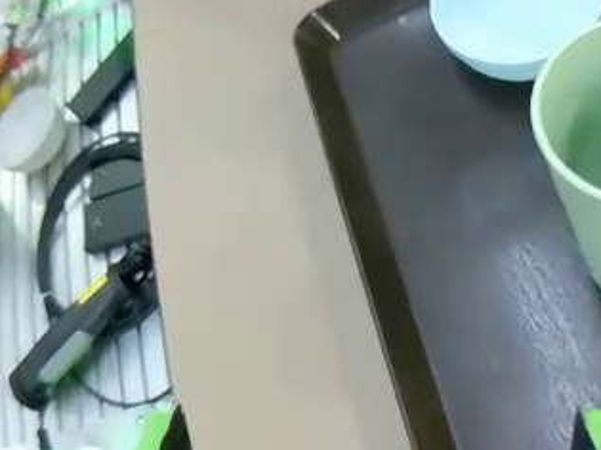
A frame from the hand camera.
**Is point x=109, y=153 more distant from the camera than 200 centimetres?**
no

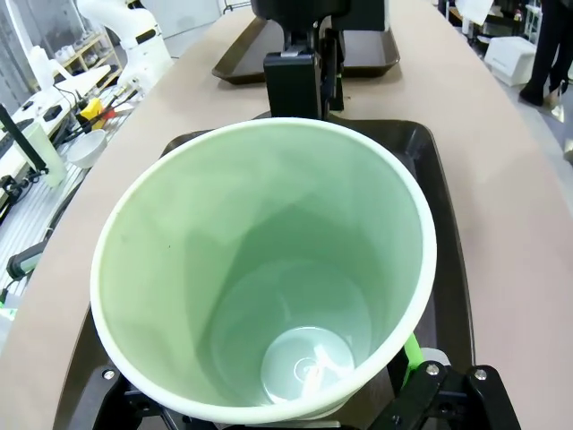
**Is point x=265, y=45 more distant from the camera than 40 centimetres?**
yes

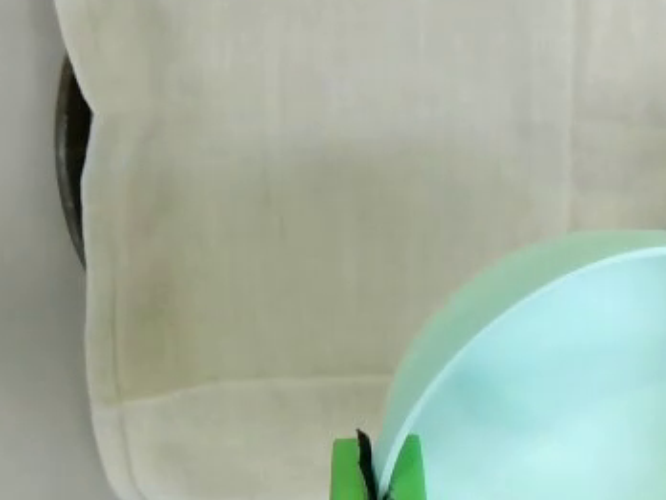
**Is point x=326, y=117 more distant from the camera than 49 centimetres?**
no

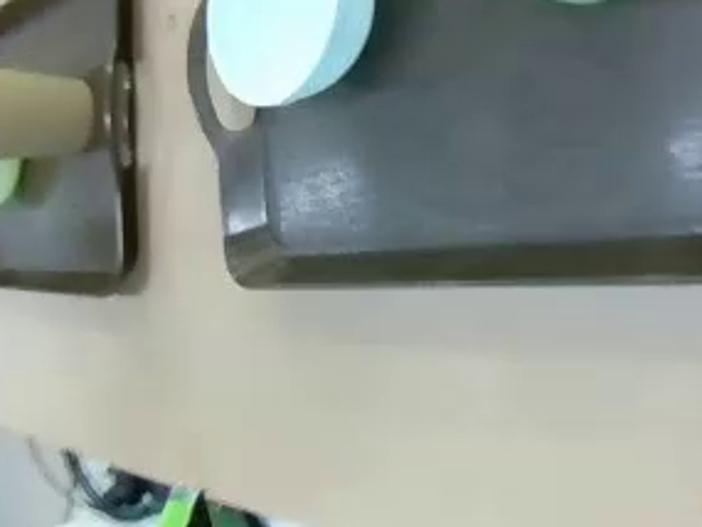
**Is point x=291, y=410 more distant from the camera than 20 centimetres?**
yes

